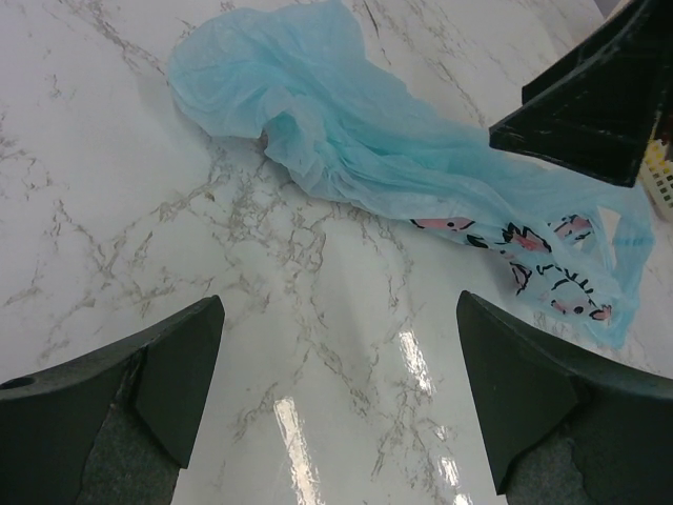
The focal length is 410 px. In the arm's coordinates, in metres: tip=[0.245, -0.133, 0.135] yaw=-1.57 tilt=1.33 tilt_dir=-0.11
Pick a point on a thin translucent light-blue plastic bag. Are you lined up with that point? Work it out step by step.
Thin translucent light-blue plastic bag: pixel (288, 74)
Where the gripper would land if lowered straight down: (257, 363)
Error right in the picture: about -0.010 m (measured in the arm's xy plane; from this camera angle, the point appears right of the landing spot)
Error up in the picture: about 0.172 m
Picture right, in the arm's axes = (cos(yaw), sin(yaw)) = (cos(-1.57), sin(-1.57)) = (0.001, -1.000)
Picture up, in the arm's axes = (-sin(yaw), cos(yaw)) = (1.000, 0.001)
Move = error right * picture right + error up * picture up = -0.010 * (0.001, -1.000) + 0.172 * (1.000, 0.001) = (0.172, 0.010) m
Target = tip + move = (0.245, -0.133) + (0.172, 0.010) = (0.417, -0.123) m
Length of the move = sqrt(0.172^2 + 0.010^2) = 0.172 m
Lined up (within 0.02 m)? 0.172 >= 0.02, so no
